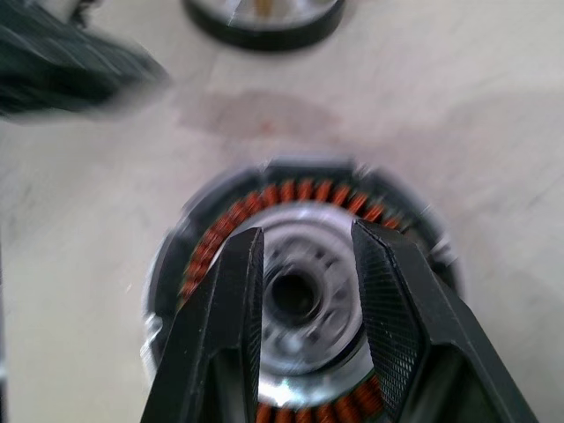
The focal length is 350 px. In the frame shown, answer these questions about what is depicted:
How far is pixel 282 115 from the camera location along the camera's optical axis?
17.7 centimetres

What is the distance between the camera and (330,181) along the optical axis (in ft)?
0.395

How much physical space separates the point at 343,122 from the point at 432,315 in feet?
0.416

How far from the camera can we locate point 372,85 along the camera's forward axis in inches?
6.91

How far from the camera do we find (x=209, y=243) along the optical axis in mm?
119

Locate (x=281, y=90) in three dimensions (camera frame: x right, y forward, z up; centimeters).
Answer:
(0.2, 18.2, 6.3)

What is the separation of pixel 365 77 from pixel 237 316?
0.155 m

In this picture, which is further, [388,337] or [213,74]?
[213,74]

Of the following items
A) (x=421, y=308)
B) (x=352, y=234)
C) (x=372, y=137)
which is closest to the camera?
(x=421, y=308)

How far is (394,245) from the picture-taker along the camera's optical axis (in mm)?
75

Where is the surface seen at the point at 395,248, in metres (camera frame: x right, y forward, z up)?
(0.025, 0.074, -0.008)

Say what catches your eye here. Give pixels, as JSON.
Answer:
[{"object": "black-rimmed silvery disc", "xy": [265, 16]}]

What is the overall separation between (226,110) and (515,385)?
0.534 ft

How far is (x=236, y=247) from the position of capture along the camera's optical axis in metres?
0.081

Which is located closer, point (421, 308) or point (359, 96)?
point (421, 308)

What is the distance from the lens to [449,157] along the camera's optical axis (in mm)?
149

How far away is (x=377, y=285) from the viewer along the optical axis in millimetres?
76

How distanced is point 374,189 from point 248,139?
7.7 cm
